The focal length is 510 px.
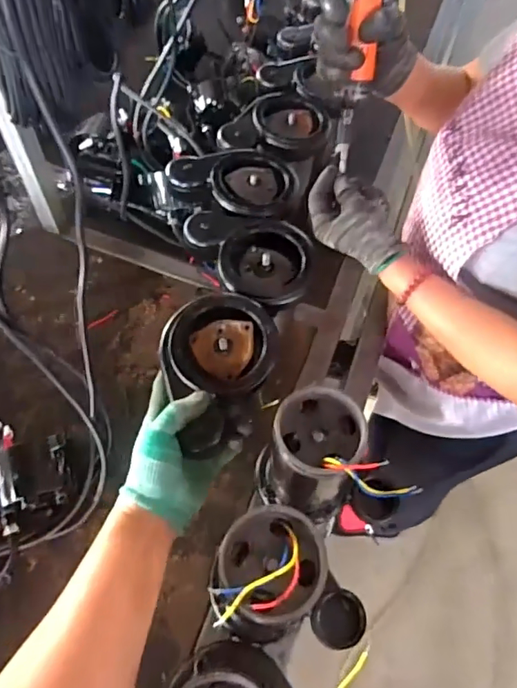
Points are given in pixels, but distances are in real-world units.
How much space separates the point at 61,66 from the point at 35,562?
20.14 inches

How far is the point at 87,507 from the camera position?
1.985 ft

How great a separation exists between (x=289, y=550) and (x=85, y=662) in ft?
0.560

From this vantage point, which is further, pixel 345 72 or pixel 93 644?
pixel 345 72

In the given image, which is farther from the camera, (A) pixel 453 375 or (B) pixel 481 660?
(B) pixel 481 660

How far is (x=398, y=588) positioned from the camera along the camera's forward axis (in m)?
1.333

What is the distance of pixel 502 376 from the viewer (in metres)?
0.510

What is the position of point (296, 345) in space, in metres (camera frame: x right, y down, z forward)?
(0.057, 0.002, 0.751)

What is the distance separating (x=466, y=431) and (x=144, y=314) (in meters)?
0.494

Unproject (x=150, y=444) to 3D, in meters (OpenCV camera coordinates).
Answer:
(-0.096, 0.090, 0.463)

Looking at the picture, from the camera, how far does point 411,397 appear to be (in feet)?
2.571

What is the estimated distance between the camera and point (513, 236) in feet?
1.535

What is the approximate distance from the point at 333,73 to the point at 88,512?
0.554 metres

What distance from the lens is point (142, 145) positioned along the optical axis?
0.835 metres

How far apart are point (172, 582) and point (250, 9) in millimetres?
1053

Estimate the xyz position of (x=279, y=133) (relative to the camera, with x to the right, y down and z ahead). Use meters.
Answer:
(0.031, -0.303, 0.718)

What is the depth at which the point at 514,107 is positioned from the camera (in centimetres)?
50.4

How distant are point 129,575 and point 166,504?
66mm

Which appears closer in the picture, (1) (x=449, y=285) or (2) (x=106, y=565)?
(2) (x=106, y=565)

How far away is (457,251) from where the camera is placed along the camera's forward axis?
516mm

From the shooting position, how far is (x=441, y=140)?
1.852ft

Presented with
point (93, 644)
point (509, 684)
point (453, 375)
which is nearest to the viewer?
point (93, 644)

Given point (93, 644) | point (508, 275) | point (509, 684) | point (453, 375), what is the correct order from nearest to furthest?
point (93, 644) → point (508, 275) → point (453, 375) → point (509, 684)
